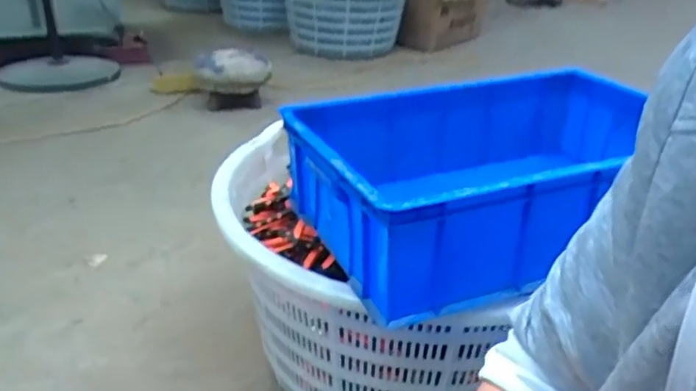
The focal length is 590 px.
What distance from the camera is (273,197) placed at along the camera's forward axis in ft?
3.07

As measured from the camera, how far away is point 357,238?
2.050 ft

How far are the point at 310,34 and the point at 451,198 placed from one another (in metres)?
1.65

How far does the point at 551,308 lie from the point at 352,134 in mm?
491

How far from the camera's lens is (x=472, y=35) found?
2.81 metres

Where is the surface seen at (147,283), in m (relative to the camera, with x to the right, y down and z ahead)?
(-0.392, 0.172, 1.148)

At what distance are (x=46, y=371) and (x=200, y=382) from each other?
0.26 m

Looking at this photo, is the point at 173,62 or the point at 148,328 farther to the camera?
the point at 173,62

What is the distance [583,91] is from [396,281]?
21.60 inches

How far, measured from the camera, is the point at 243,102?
5.953 ft

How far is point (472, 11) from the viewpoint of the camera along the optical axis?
2.75 metres

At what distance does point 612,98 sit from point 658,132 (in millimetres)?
721

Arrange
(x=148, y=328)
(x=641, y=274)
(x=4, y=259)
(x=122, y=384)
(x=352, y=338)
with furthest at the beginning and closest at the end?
(x=4, y=259)
(x=148, y=328)
(x=122, y=384)
(x=352, y=338)
(x=641, y=274)

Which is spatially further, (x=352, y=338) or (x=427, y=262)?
(x=352, y=338)

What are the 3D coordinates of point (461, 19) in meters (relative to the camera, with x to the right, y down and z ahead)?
(0.514, -0.796, 2.656)

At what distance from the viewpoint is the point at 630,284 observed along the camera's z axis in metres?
0.27

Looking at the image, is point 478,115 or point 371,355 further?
point 478,115

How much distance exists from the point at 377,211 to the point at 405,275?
80 millimetres

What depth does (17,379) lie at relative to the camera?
97.0cm

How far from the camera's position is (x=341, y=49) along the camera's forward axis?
2.18 meters

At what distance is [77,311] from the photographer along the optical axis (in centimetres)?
110.1

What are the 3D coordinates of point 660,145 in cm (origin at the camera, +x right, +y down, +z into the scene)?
(13.2, -2.1, 24.9)

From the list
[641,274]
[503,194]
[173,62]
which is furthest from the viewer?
[173,62]
